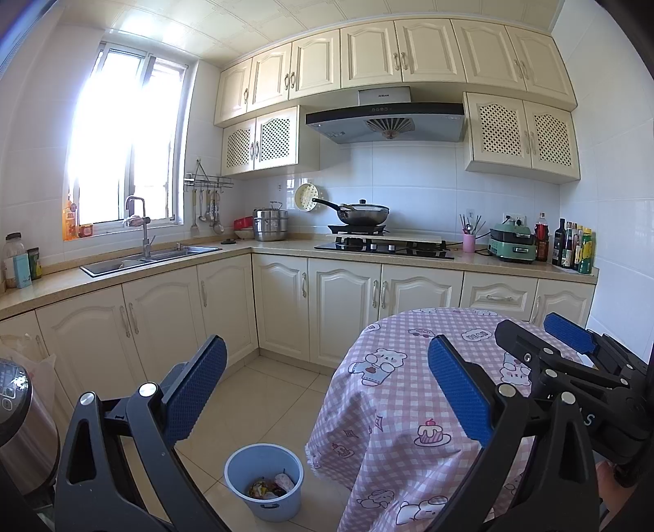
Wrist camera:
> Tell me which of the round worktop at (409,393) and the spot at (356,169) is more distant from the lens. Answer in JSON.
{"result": "spot at (356,169)"}
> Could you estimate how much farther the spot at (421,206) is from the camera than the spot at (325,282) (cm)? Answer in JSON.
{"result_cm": 24}
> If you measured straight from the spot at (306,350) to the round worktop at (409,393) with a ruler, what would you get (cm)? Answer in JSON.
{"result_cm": 123}
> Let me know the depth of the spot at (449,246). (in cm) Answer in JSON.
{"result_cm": 152}
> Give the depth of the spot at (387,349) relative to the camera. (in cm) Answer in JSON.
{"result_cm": 52}
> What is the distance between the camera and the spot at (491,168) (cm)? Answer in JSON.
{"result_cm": 122}
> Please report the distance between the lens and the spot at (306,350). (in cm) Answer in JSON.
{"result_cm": 153}
